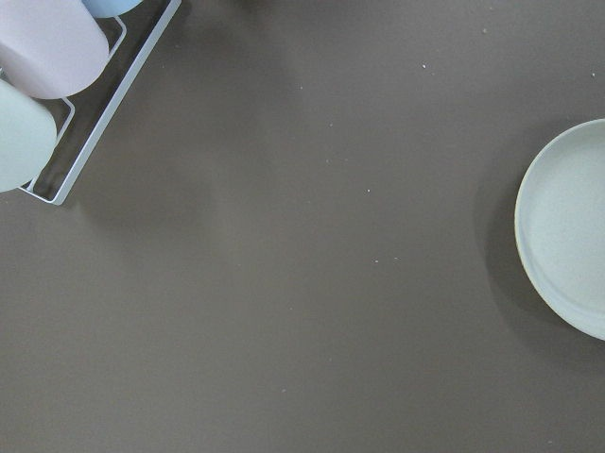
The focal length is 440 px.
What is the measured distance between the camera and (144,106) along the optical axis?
40.8 cm

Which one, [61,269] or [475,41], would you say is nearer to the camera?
[61,269]

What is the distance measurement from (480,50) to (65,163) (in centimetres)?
40.3

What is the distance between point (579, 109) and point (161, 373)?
46.1cm

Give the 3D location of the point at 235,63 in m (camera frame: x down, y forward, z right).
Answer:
(-0.156, 0.415, -0.063)

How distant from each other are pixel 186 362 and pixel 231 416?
0.06 metres

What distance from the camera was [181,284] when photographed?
394mm

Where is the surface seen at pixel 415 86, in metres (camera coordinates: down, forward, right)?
(-0.136, 0.417, 0.107)

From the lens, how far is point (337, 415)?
387 mm

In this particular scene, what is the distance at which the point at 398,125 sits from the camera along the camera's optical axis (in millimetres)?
414

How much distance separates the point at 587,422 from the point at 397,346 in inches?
7.25

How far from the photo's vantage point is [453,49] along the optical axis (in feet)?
1.38

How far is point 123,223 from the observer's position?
39.8 cm

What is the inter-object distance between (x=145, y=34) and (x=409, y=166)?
27.6cm

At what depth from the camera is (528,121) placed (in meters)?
0.42

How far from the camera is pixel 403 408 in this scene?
0.39m

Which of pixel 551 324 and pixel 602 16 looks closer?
pixel 551 324

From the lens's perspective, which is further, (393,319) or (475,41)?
(475,41)

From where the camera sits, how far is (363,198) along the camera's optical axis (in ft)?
1.33

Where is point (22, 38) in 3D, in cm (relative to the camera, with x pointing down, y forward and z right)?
(-12.1, 27.5, -17.7)

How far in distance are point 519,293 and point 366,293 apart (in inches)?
5.55
